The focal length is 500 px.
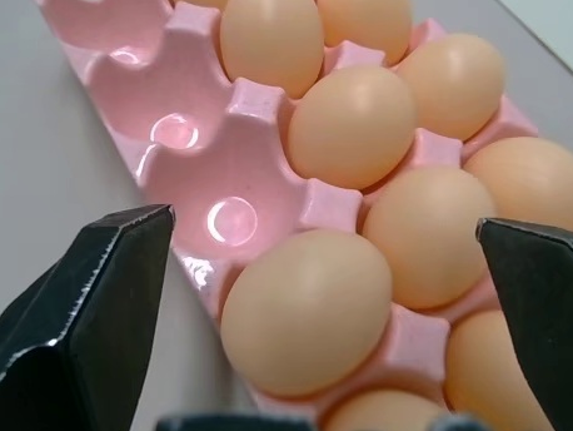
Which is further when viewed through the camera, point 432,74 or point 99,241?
point 432,74

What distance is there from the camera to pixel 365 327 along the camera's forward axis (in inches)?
5.01

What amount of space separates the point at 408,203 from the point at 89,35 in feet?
0.484

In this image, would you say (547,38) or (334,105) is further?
(547,38)

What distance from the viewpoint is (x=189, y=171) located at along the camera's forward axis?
16.6 centimetres

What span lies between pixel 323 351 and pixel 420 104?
9.9 cm

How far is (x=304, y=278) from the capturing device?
12.8 cm

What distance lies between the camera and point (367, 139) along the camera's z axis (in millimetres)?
157

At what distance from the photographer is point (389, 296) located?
0.441ft

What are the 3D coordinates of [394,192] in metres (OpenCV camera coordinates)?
(0.033, -0.007, 0.151)

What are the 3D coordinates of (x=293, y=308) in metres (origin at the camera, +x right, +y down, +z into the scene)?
(0.002, 0.023, 0.125)

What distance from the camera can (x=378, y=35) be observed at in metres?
0.193

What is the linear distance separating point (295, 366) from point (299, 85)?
0.101 meters

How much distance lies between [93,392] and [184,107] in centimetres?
14.6

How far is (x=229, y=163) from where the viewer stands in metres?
0.172

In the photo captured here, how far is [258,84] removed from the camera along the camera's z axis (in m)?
0.170

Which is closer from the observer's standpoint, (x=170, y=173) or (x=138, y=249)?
(x=138, y=249)

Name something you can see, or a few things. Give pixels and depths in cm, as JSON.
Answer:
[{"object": "carton", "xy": [209, 168], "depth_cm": 17.1}]
